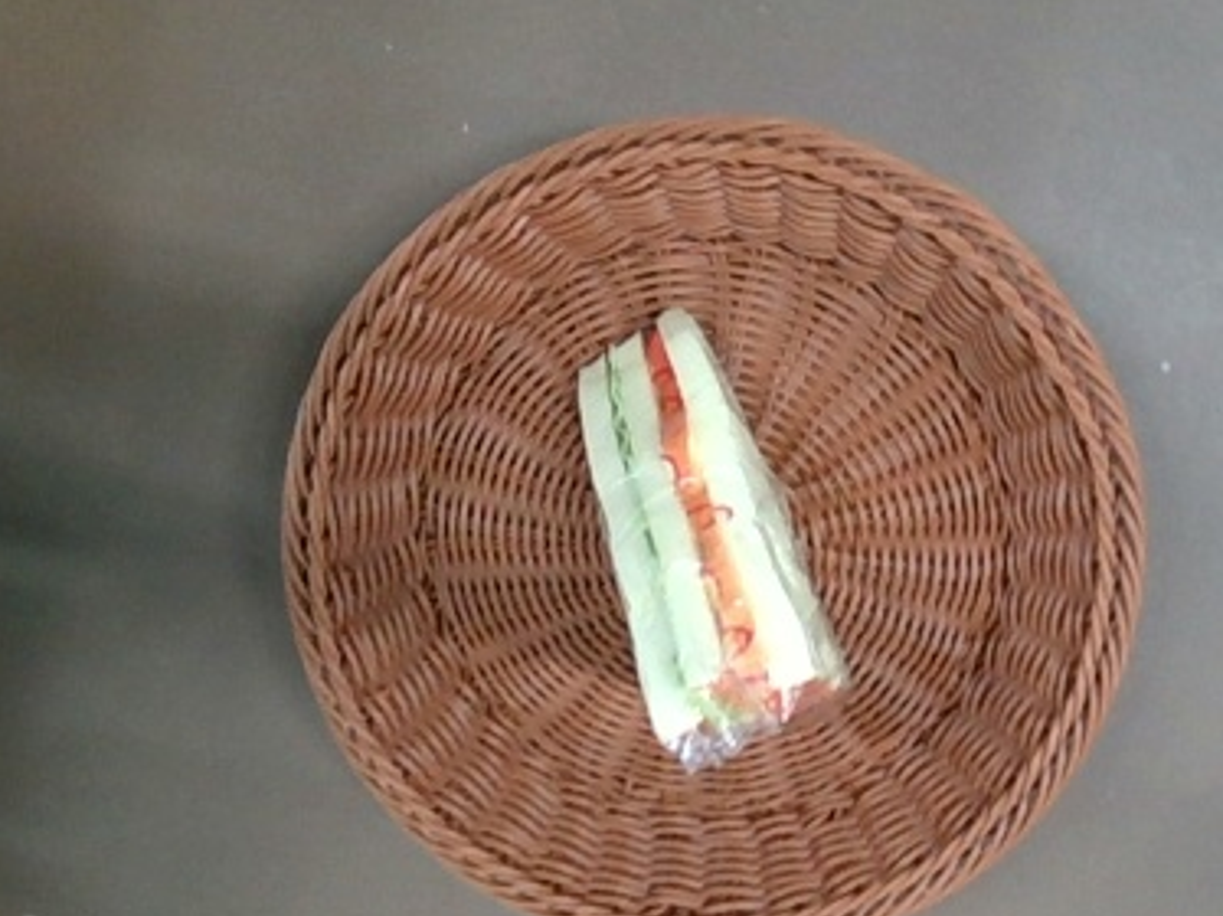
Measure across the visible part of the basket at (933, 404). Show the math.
True size ≈ 29.2 cm
Opposite edges: (286, 536), (1142, 536)
Size in the image = 1142 − 286 = 856 px
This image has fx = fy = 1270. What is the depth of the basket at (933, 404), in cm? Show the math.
Distance from the camera = focal length × true size ÷ size in the image = 1270 × 29.2 ÷ 856 = 43.3 cm
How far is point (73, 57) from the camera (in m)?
0.455
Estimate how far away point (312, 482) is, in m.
0.433
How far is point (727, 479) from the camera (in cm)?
39.4
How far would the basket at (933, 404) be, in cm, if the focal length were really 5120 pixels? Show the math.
Distance from the camera = focal length × true size ÷ size in the image = 5120 × 29.2 ÷ 856 = 174.7 cm
